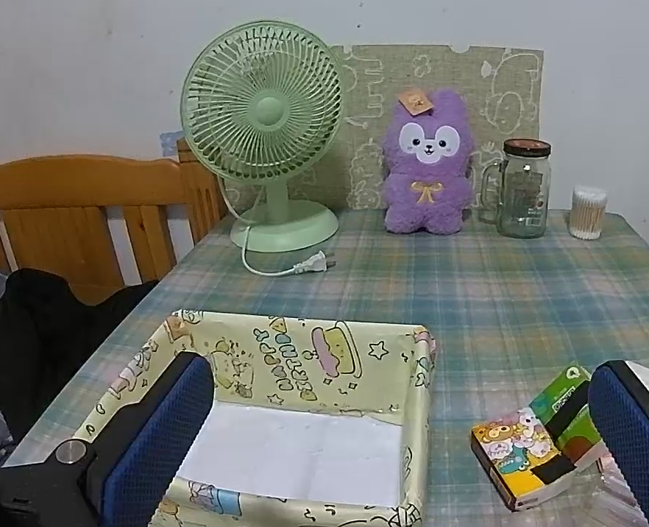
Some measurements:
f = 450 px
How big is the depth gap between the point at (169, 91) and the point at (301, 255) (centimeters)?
about 11.4cm
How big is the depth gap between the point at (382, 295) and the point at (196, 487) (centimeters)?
about 33.4cm
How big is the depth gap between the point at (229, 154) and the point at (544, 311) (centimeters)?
about 9.6cm
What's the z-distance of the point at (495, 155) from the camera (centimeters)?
about 70.0cm
